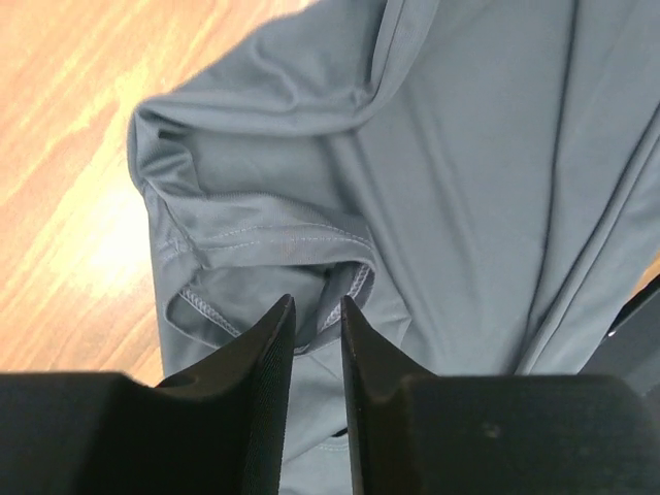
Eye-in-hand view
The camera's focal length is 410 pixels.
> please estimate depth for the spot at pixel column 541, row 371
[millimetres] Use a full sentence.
The distance between the lens and the spot at pixel column 541, row 371 is 260 mm.
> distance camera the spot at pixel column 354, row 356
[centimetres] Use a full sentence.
Measured from the camera, the spot at pixel column 354, row 356 is 8.8 cm away.
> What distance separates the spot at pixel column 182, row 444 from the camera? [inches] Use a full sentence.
From the lens, the spot at pixel column 182, row 444 is about 2.0 in away.
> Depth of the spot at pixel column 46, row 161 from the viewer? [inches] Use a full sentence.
From where the picture was taken, the spot at pixel column 46, row 161 is about 8.0 in away.
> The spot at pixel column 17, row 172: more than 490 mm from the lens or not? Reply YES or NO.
NO
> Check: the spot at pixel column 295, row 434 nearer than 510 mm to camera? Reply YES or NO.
YES
